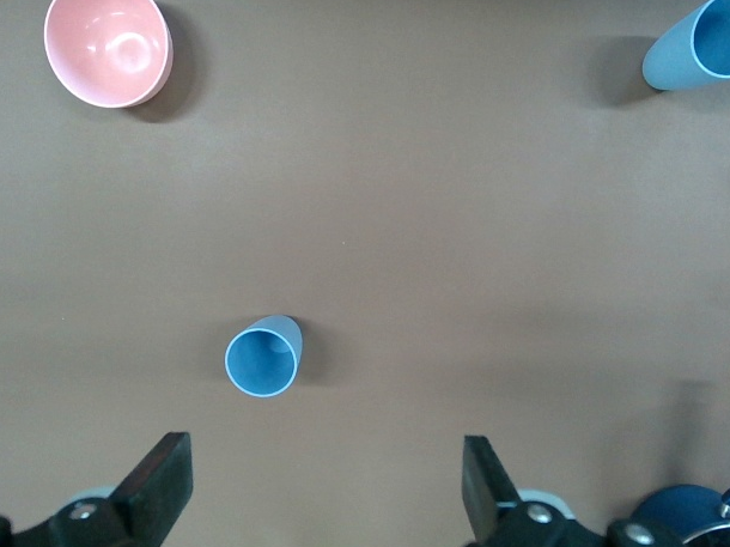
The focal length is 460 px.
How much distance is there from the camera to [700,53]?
1.697 feet

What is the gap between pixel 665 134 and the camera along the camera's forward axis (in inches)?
21.71

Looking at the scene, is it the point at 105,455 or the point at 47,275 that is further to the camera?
the point at 105,455

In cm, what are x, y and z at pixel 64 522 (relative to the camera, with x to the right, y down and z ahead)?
(-6.6, 5.5, 9.9)

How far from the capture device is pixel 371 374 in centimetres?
60.9

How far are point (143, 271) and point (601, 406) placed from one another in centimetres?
62.6

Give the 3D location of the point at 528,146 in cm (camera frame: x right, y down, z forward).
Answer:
(19.6, -15.2, 55.7)

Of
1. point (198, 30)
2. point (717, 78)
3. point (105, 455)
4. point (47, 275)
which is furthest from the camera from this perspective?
point (105, 455)

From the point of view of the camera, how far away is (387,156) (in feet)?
1.846

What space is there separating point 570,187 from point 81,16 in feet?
1.956

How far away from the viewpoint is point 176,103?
0.558m

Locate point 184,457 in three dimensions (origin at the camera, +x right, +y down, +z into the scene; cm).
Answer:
(-5.7, 5.9, 14.5)

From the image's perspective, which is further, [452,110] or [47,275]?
[47,275]

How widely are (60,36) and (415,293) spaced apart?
0.499 meters

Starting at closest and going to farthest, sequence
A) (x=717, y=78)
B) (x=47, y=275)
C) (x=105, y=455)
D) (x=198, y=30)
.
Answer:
(x=717, y=78)
(x=198, y=30)
(x=47, y=275)
(x=105, y=455)

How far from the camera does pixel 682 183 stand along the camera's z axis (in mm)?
560

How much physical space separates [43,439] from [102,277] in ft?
0.840

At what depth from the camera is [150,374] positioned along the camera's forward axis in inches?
24.30

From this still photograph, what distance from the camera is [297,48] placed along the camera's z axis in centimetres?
54.5

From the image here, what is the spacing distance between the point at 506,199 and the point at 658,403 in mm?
342

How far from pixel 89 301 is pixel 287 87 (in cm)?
37.7

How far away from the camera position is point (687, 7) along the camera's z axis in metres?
0.529

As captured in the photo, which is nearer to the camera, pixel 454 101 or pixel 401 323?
pixel 454 101
